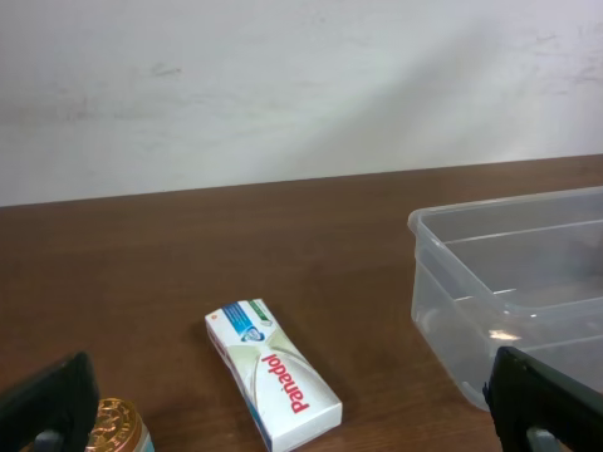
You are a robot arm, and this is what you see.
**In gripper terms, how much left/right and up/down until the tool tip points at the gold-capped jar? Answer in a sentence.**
The horizontal and vertical correction to target the gold-capped jar is 0.090 metres left and 0.117 metres down.

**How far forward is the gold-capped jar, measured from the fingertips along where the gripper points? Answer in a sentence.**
For the fingertips to be even with the gold-capped jar, the arm must advance 0.070 metres.

